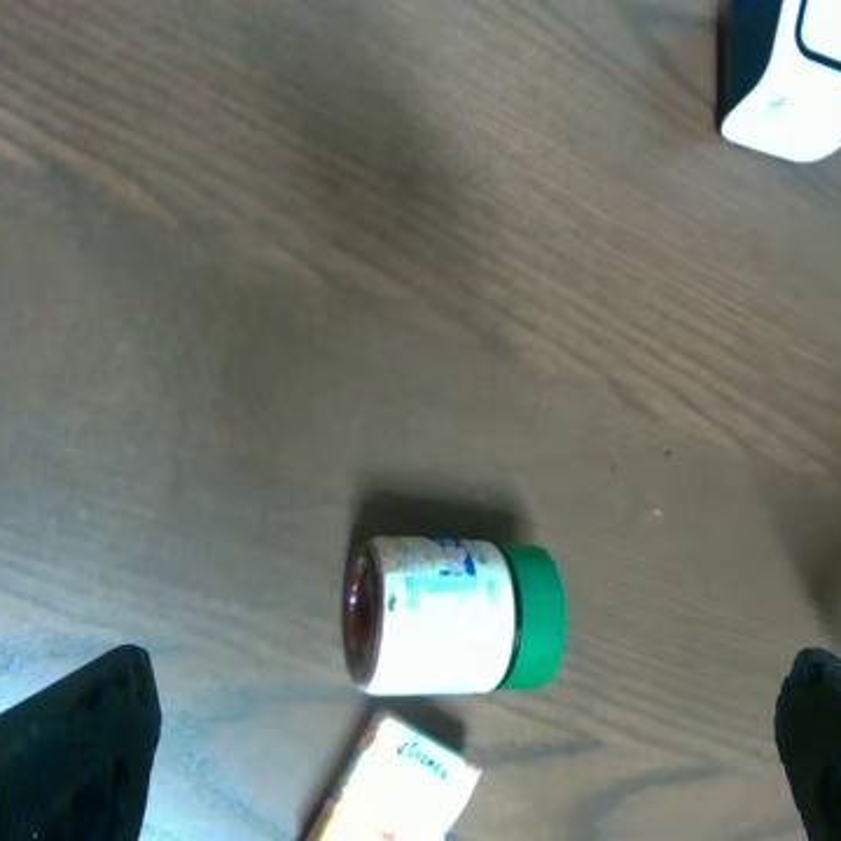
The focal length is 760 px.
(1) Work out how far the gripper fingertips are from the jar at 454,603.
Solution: 21.7 cm, roughly.
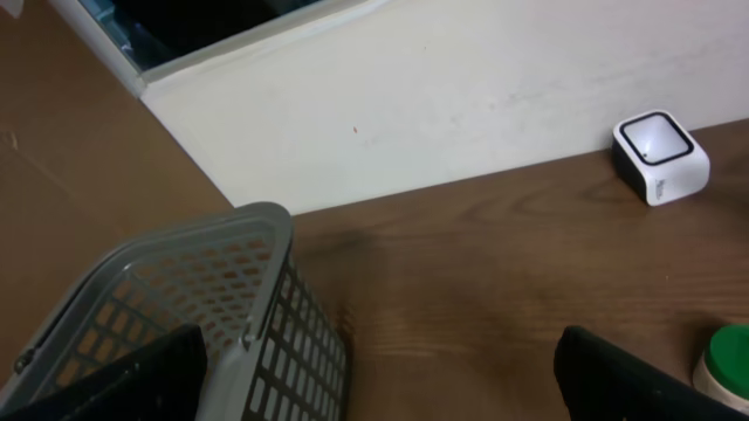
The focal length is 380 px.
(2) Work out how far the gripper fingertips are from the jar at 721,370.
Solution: 40.6 cm, roughly.
